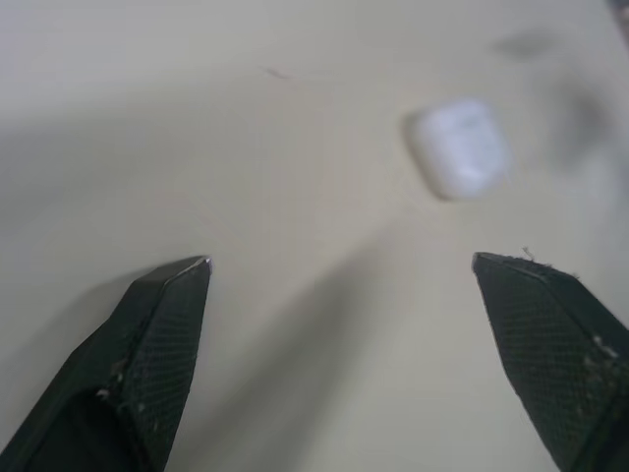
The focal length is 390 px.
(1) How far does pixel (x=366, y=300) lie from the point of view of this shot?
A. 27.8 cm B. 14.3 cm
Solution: B
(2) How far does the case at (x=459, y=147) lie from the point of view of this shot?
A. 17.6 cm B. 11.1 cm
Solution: A
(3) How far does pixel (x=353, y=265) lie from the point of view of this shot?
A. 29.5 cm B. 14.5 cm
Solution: B
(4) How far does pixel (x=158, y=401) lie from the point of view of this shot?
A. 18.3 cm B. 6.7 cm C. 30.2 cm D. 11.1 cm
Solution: B
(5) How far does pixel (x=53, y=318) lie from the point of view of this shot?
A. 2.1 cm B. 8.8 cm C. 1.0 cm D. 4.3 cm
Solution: B
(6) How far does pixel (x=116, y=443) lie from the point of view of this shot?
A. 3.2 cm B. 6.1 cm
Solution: B
